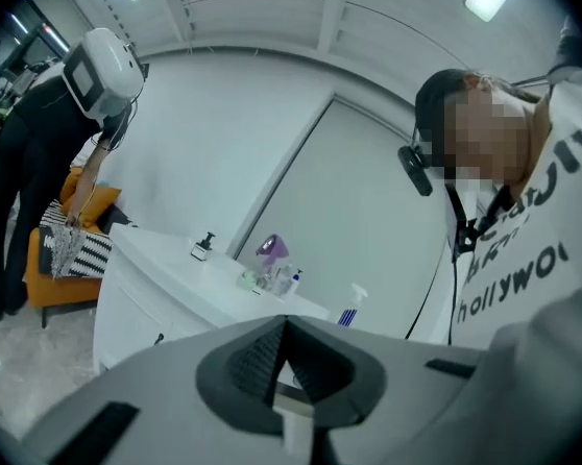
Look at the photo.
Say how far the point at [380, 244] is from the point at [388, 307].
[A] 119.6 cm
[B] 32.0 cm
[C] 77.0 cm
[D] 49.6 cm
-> [D] 49.6 cm
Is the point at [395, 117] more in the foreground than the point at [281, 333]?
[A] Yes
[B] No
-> [B] No
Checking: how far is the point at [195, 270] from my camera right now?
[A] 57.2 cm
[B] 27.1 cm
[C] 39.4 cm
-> [A] 57.2 cm
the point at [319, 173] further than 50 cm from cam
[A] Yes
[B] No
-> [A] Yes
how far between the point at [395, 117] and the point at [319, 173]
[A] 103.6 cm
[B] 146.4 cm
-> [A] 103.6 cm
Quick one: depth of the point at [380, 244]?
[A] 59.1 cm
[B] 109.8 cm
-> [B] 109.8 cm
